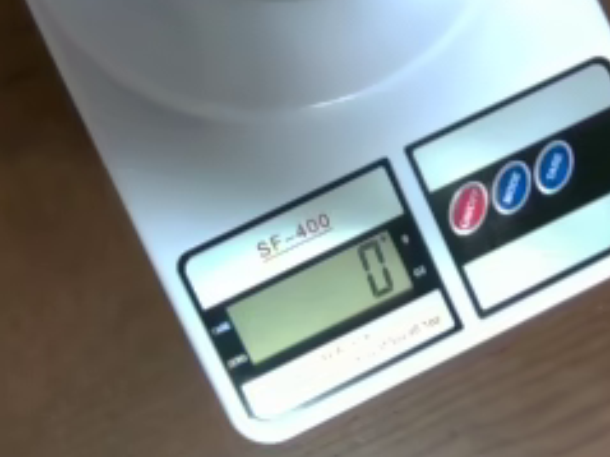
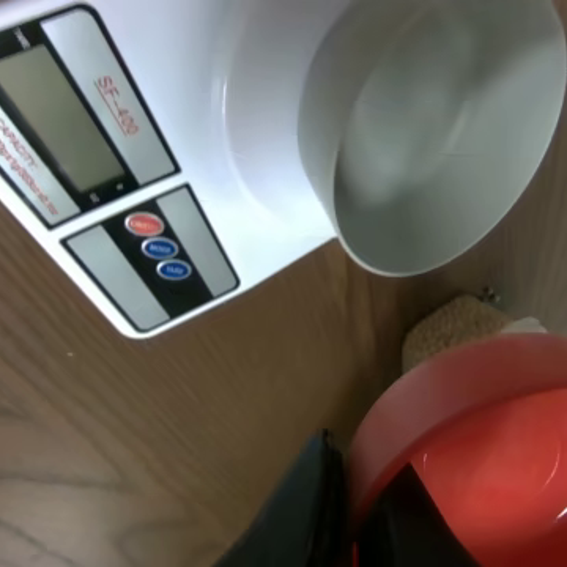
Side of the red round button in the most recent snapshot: left.
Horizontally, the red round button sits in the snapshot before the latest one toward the right.
